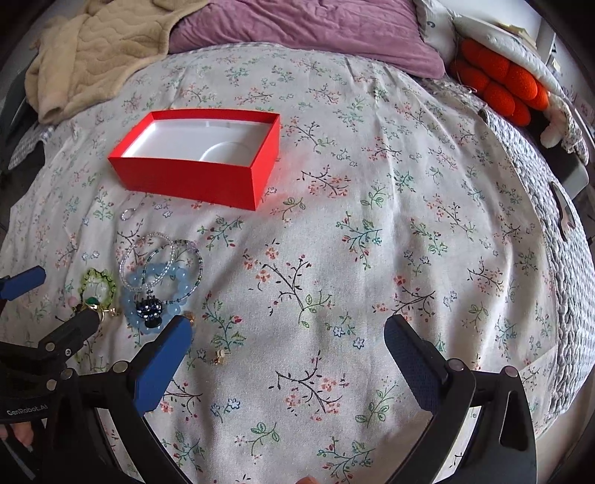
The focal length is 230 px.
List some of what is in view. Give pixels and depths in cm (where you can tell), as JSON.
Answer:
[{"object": "small gold earring", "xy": [219, 356], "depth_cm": 15.5}, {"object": "beige blanket", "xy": [97, 56]}, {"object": "purple pillow", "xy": [308, 29]}]

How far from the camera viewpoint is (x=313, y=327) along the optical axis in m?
0.17

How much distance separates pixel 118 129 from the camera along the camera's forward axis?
10.96 inches

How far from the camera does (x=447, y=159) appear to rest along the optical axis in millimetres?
270

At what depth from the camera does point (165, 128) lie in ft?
0.75

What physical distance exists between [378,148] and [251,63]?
0.30 metres

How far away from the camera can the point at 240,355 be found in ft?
0.52

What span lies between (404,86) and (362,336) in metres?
0.44

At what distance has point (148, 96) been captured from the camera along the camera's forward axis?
12.20 inches

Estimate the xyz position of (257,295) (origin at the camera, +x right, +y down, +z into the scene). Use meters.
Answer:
(-0.027, 0.035, 0.181)

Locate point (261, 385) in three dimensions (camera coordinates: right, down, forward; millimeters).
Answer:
(-21, 97, 145)

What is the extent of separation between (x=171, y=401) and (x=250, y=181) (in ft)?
0.64

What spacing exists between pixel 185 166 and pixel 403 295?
226mm

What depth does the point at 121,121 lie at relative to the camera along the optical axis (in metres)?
0.29

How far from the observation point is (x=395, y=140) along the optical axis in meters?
0.28

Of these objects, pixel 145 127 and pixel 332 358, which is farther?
pixel 145 127

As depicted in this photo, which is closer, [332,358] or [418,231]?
[332,358]

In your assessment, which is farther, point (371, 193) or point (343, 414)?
point (371, 193)
